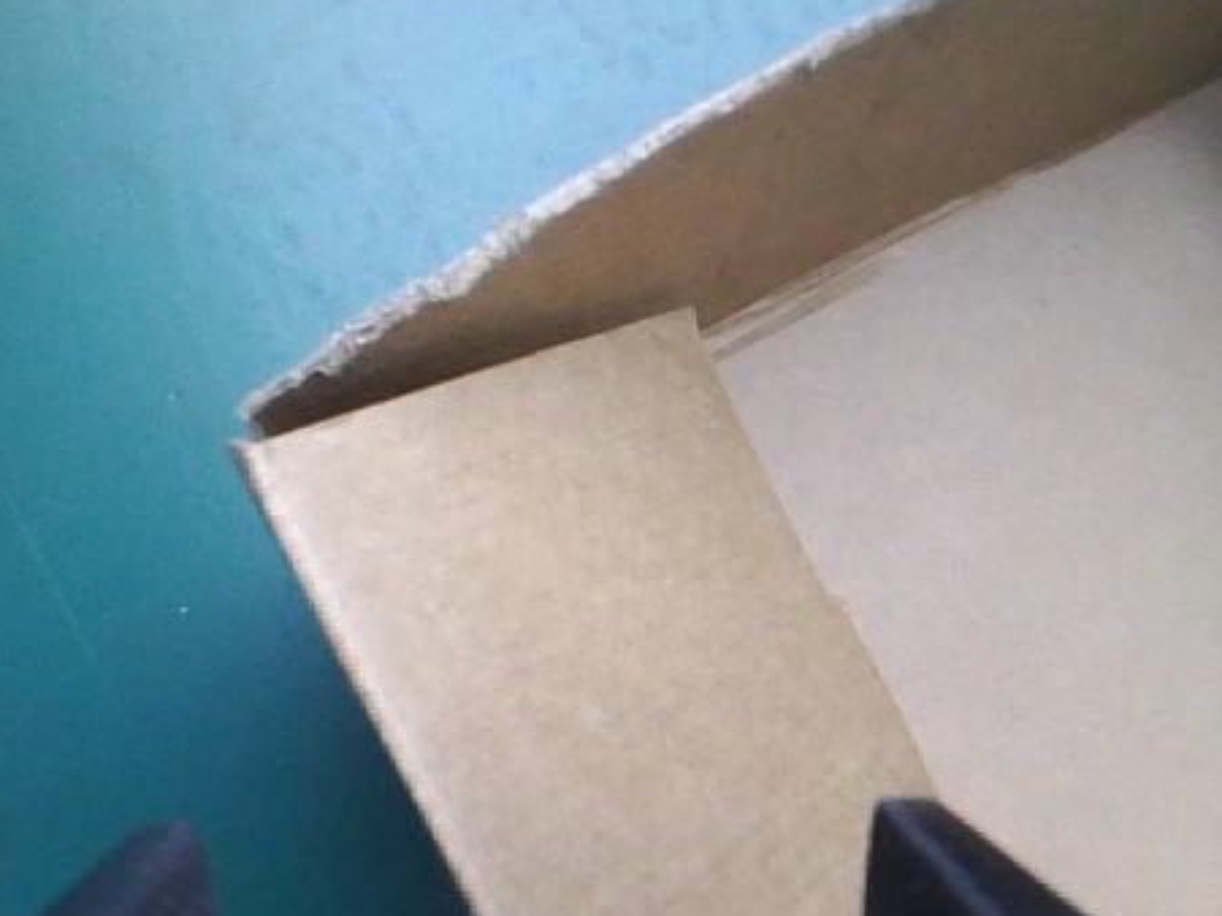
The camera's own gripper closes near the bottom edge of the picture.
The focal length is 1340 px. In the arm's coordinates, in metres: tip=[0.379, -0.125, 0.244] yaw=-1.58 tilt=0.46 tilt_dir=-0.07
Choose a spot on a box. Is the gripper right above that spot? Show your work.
Box: at (1003, 513)
Where the gripper would land: (516, 781)
Gap right in the image ≈ 0.105 m
Gap up in the image ≈ 0.053 m
Image right, in the arm's axes = (cos(yaw), sin(yaw)) = (cos(-1.58), sin(-1.58)) = (-0.009, -1.000)
Image up, in the arm's axes = (-sin(yaw), cos(yaw)) = (1.000, -0.009)
Move = gap right × image right + gap up × image up = 0.105 × (-0.009, -1.000) + 0.053 × (1.000, -0.009) = (0.052, -0.105) m
Target = tip + move = (0.379, -0.125) + (0.052, -0.105) = (0.431, -0.230) m
Distance to move = √(0.052² + (-0.105)²) = 0.117 m
Lined up (within 0.02 m)? 0.117 ≥ 0.02, so no
